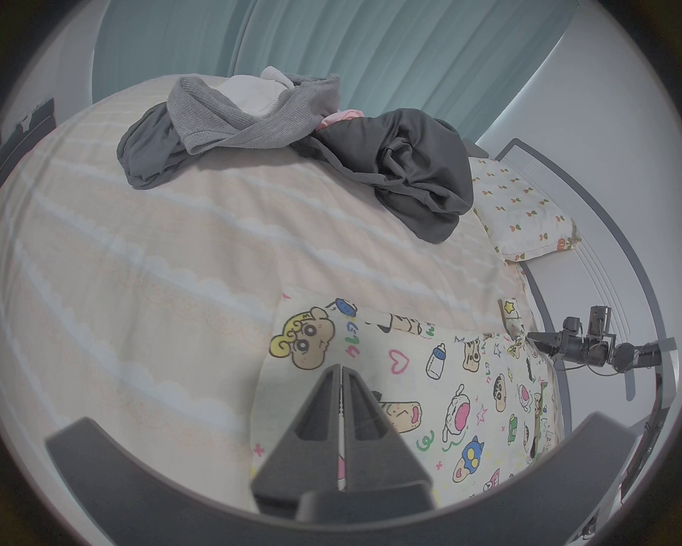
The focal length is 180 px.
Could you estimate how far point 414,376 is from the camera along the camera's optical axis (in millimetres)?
145

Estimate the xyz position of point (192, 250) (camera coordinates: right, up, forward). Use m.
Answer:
(-0.123, 0.019, 0.127)

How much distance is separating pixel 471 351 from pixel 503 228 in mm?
557

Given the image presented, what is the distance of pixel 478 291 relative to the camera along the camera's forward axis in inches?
11.23

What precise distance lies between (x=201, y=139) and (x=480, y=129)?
164.2 centimetres

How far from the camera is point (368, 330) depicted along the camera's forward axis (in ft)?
0.502

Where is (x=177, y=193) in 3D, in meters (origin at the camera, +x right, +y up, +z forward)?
(-0.174, 0.084, 0.146)

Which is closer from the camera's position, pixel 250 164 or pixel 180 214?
pixel 180 214

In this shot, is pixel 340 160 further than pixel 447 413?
Yes

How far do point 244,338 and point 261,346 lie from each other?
13 mm

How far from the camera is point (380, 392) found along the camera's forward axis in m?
0.127

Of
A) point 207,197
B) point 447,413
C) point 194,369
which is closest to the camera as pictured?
point 194,369

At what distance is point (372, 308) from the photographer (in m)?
0.170

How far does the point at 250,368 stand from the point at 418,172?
286 millimetres

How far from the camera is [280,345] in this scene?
0.120 metres

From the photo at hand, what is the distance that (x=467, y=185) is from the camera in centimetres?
23.4

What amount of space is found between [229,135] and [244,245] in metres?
0.158

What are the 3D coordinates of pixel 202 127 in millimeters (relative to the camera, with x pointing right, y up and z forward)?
(-161, 171, 146)

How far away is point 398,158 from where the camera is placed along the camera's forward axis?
0.227m

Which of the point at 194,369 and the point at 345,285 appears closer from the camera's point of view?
the point at 194,369

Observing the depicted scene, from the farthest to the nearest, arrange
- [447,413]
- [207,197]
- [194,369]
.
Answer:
[207,197], [447,413], [194,369]

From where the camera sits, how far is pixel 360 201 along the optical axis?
0.905ft

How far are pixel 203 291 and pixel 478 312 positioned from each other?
35.3 cm
